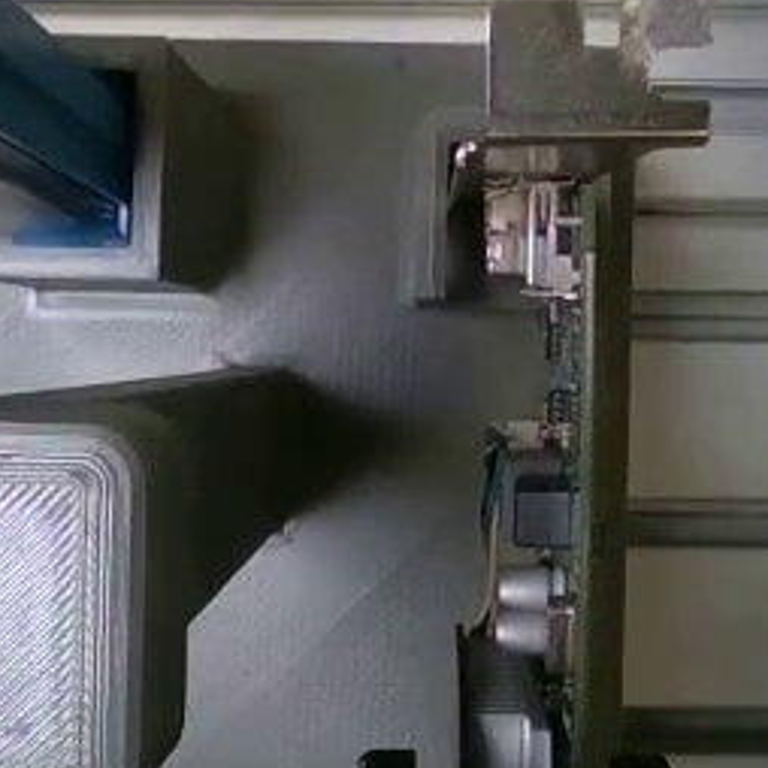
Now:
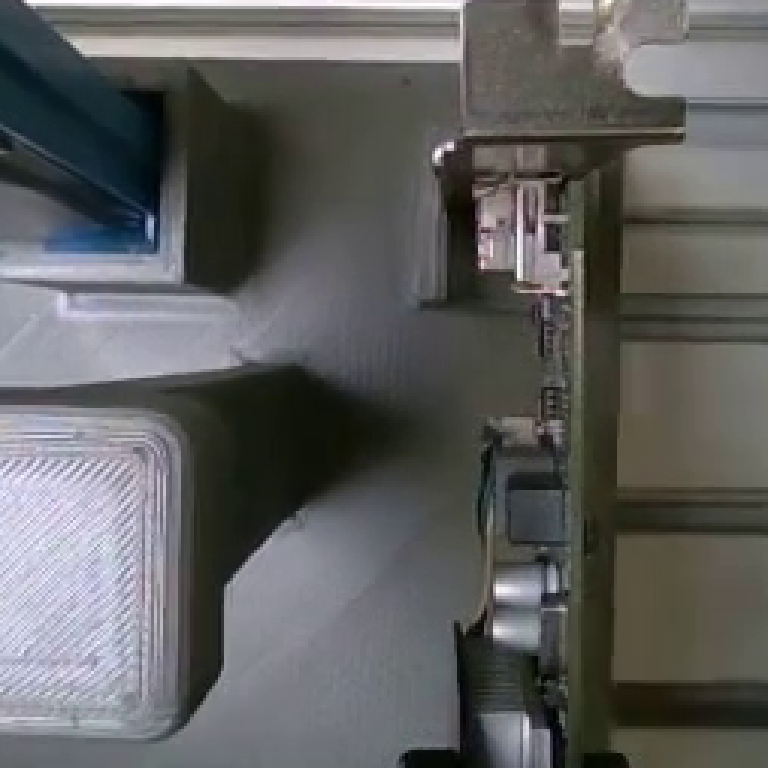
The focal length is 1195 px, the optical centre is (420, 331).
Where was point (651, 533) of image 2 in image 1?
[662, 547]
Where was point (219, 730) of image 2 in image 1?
[199, 756]
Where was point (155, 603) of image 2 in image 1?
[98, 657]
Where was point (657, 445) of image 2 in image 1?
[669, 452]
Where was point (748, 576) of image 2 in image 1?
[765, 592]
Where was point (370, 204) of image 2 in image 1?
[361, 194]
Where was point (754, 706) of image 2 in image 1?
out of view
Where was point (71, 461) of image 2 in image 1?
out of view
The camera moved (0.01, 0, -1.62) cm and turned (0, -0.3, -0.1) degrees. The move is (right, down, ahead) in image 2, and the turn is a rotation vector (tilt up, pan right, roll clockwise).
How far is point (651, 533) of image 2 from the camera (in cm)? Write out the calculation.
Match in image 1: (662, 547)
Lens distortion: small
Corrected for the turn = (662, 547) rotated by (0, 0.3, 0.1) degrees = (668, 548)
Parallax in x = 668 - 651 = 17 px
Pixels from centre = 668 - 420 = 248 px
Depth = (focal length * move right - pixels from centre * move ahead) / parallax = (1195 * 0.01 - 248 * (-1.62)) / 17 = (11.95 - (-401.76)) / 17 = 413.71 / 17 = 24.3 cm
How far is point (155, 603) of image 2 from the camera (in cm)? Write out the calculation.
Match in image 1: (98, 657)
Lens distortion: small
Corrected for the turn = (98, 657) rotated by (0, 0.3, 0.1) degrees = (104, 656)
Parallax in y = 656 - 603 = 53 px
Pixels from centre = 656 - 331 = 325 px
Depth = (focal length * move down - pixels from centre * move ahead) / parallax = (1195 * 0 - 325 * (-1.62)) / 53 = (0 - (-526.5)) / 53 = 526.5 / 53 = 9.9 cm
